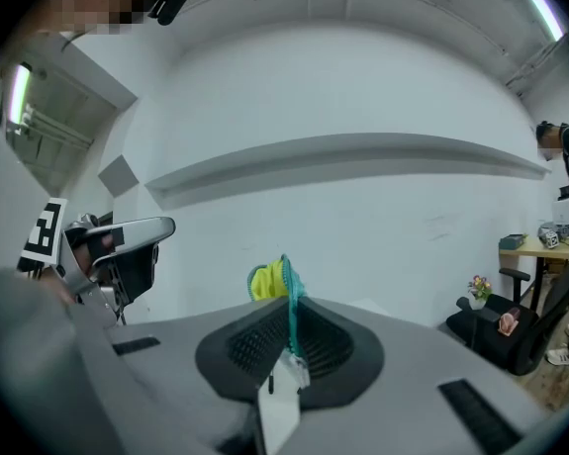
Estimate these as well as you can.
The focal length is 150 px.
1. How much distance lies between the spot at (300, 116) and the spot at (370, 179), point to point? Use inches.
18.1 inches.
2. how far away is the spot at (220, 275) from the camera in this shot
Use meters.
0.760 meters.
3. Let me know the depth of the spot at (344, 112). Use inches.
21.6 inches.
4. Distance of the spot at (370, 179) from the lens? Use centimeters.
66.8 centimeters.
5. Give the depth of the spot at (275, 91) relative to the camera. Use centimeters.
60.9 centimeters.
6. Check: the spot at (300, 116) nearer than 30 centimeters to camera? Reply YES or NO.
NO.
